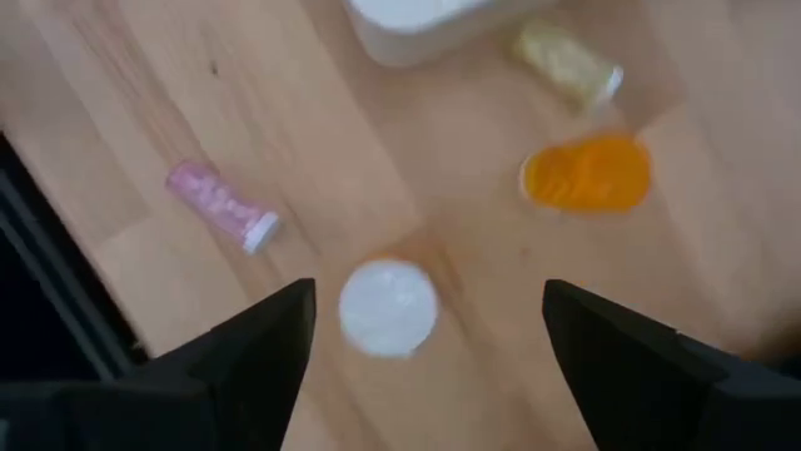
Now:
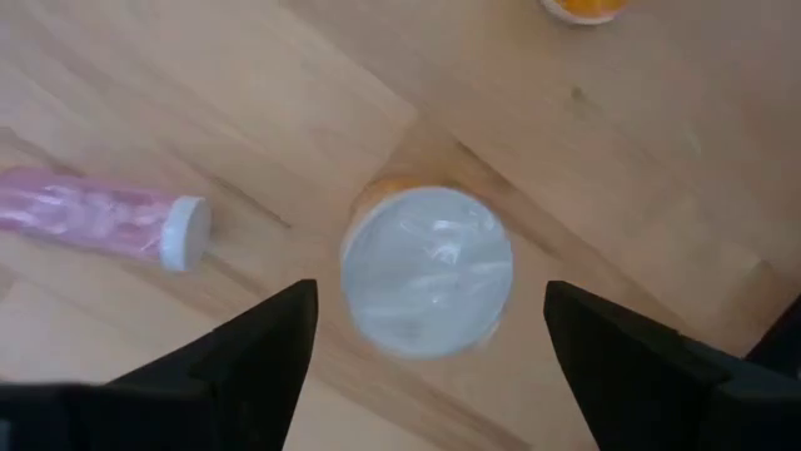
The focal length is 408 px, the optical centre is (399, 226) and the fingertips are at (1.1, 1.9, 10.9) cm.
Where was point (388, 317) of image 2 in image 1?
[363, 324]
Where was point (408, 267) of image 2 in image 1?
[382, 299]
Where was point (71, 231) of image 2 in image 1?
[200, 202]
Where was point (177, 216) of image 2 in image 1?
[263, 222]
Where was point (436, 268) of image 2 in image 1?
[395, 305]
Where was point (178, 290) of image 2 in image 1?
[240, 265]
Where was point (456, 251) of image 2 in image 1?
[409, 301]
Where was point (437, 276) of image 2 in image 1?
[395, 309]
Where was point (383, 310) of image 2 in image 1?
[361, 316]
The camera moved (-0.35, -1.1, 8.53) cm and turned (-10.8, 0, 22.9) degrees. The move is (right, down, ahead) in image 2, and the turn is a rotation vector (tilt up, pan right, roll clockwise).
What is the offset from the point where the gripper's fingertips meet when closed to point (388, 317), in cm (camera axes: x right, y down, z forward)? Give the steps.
Same point in image 1: (363, 324)
Lens distortion: small
Corrected for the turn = (363, 324) rotated by (10.8, 0, -22.9) degrees = (389, 253)
Shift in y = 253 - 317 = -64 px
Pixels from centre = 253 - 226 = 27 px
Depth = (focal length * move down - pixels from centre * move ahead) / shift = (408 * (-1.1) - 27 * 8.53) / (-64) = (-448.8 - 230.31) / (-64) = -679.11 / (-64) = 10.6 cm
Right of the camera = (x - centre x) * depth / focal length = (388 - 399) * 10.6 / 408 = -0.3 cm
Down from the camera = (y - centre y) * depth / focal length = (317 - 226) * 10.6 / 408 = 2.4 cm
Offset = (right, down, depth) - fingertips = (-0.3, 2.4, 10.6) - (1.1, 1.9, 10.9) = (-1.4, 0.5, -0.3) cm
Would the fingertips close on that exact spot? yes
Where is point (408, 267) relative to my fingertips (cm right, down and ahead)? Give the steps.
Same point in image 1: (382, 299)
Lens distortion: small
Corrected for the turn = (382, 299) rotated by (10.8, 0, -22.9) degrees = (396, 224)
Shift in y = 224 - 267 = -43 px
Pixels from centre = 224 - 226 = -2 px
Depth = (focal length * move down - pixels from centre * move ahead) / shift = (408 * (-1.1) - (-2) * 8.53) / (-43) = (-448.8 - (-17.06)) / (-43) = -431.74 / (-43) = 10.0 cm
Right of the camera = (x - centre x) * depth / focal length = (408 - 399) * 10.0 / 408 = 0.2 cm
Down from the camera = (y - centre y) * depth / focal length = (267 - 226) * 10.0 / 408 = 1.0 cm
Offset = (right, down, depth) - fingertips = (0.2, 1.0, 10.0) - (1.1, 1.9, 10.9) = (-0.9, -0.9, -0.9) cm
Would the fingertips close on that exact spot? maybe
